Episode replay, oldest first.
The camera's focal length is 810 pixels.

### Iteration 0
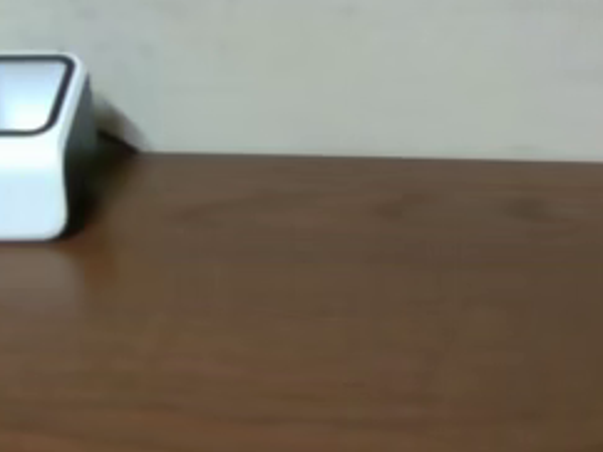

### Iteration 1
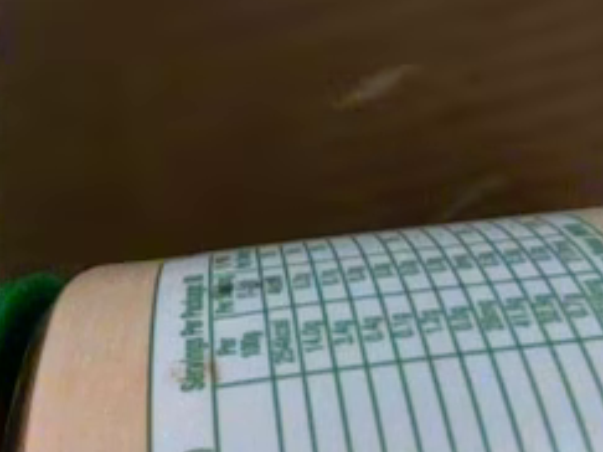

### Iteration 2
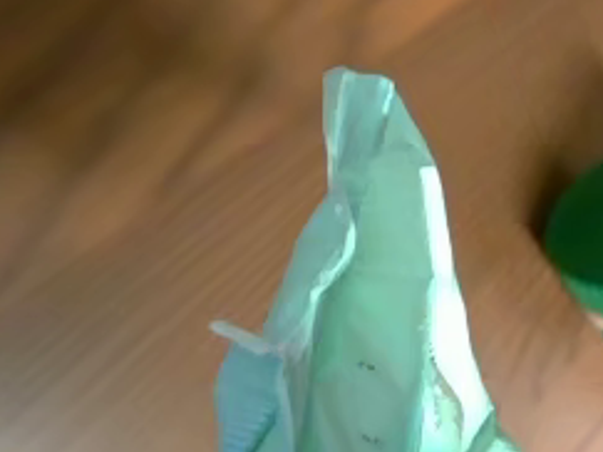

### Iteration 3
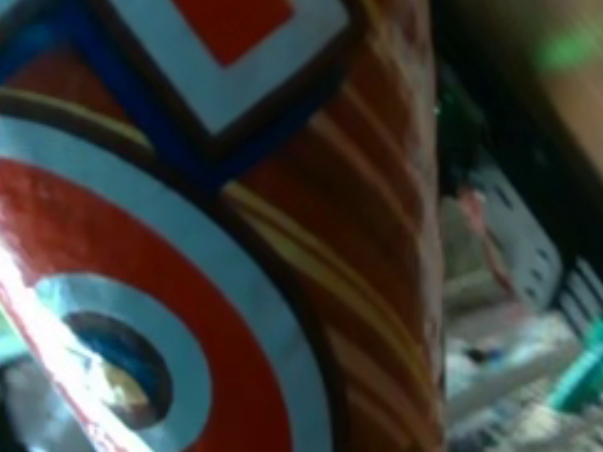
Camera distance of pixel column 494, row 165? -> about 37.2 cm
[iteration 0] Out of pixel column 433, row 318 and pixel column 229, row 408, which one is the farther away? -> pixel column 433, row 318
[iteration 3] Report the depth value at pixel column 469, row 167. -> about 39.5 cm
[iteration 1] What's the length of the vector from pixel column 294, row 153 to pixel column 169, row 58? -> about 1.6 cm
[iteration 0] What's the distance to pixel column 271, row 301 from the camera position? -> about 43.8 cm
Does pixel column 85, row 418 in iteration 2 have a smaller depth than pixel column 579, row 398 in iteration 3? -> yes
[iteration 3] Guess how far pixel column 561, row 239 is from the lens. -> about 34.6 cm
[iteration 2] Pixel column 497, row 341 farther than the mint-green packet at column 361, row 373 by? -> about 24.2 cm
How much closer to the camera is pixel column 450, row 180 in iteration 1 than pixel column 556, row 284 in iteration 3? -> 26.9 cm
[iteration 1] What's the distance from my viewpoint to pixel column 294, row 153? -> about 8.7 cm
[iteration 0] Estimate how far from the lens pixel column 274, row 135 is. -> about 61.4 cm
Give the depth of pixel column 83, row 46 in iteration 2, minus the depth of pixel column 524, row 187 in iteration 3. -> -16.1 cm
